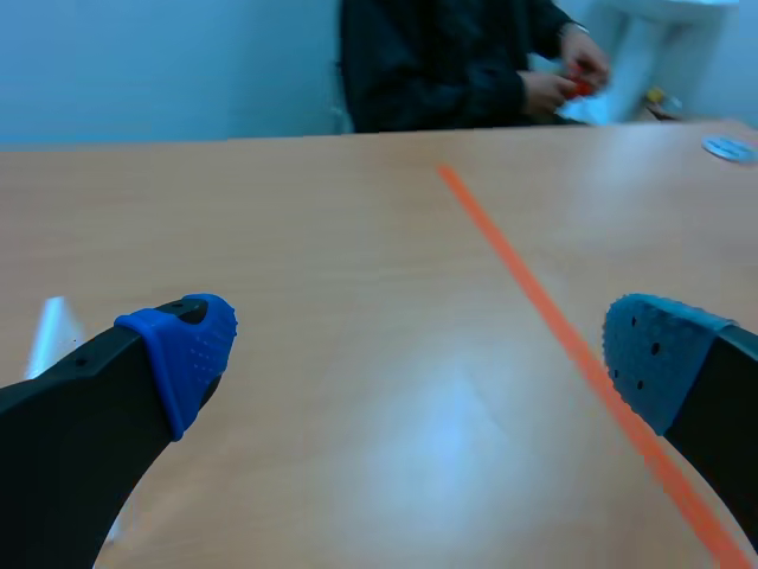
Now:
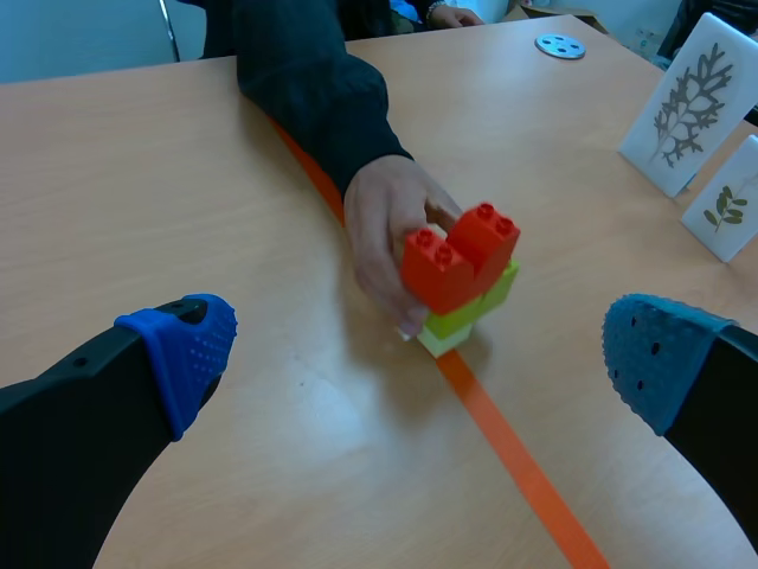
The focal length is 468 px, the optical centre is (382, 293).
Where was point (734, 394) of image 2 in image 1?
on the gripper
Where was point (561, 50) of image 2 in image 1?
[731, 153]
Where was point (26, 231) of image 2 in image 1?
[245, 264]
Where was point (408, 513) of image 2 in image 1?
out of view
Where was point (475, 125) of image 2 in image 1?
[646, 216]
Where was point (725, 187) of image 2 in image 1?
out of view
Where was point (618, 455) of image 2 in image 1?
out of view
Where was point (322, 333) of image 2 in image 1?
[514, 399]
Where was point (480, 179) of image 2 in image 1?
[658, 269]
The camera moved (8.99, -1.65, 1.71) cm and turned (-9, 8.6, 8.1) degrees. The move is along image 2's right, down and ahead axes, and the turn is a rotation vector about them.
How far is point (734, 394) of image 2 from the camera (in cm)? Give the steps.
Match in image 1: it moves with the camera, so can't triangulate
Depth ≈ 7.7 cm
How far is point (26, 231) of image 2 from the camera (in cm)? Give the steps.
Match in image 1: (245, 264)
Lens distortion: small
Corrected for the turn = (245, 264) rotated by (9, -8.6, -8.1) degrees = (153, 212)
Disparity in x = 153 - 26 = 127 px
Pixels from centre = 153 - 382 = -229 px
Depth = (focal length * move right - pixels from centre * move ahead) / disparity = (468 * 8.99 - (-229) * 1.71) / 127 = (4207.32 - (-391.59)) / 127 = 4598.91 / 127 = 36.2 cm
